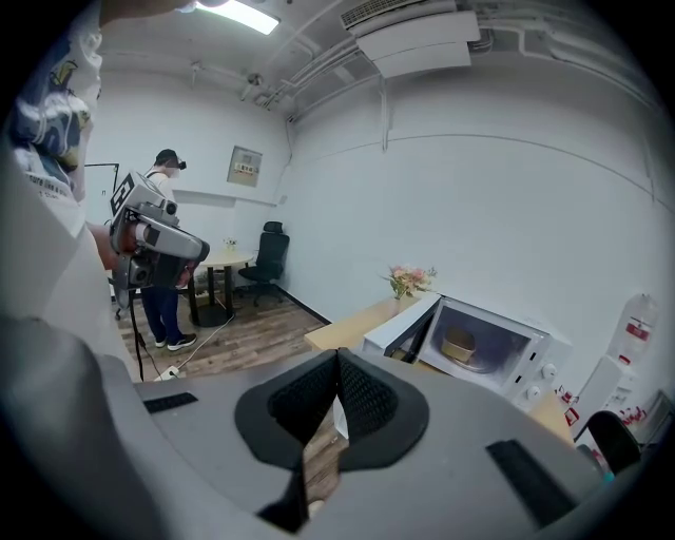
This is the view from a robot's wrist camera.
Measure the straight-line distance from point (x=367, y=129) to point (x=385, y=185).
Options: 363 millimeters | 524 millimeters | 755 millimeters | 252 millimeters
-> 755 millimeters
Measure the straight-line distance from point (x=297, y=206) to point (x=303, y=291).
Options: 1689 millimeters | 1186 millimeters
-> 1186 millimeters
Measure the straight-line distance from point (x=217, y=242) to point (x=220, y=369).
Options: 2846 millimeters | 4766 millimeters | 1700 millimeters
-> 1700 millimeters
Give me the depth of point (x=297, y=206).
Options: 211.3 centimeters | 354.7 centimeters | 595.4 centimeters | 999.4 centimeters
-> 211.3 centimeters
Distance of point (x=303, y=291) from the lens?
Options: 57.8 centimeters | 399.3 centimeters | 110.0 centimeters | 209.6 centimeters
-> 209.6 centimeters
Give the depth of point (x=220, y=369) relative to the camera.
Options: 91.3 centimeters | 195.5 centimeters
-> 91.3 centimeters
